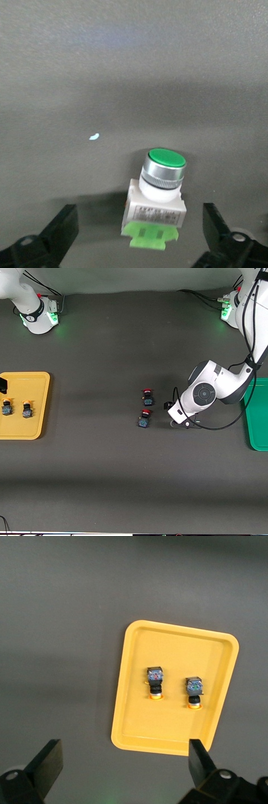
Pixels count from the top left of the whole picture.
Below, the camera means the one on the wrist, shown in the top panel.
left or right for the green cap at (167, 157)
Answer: Right.
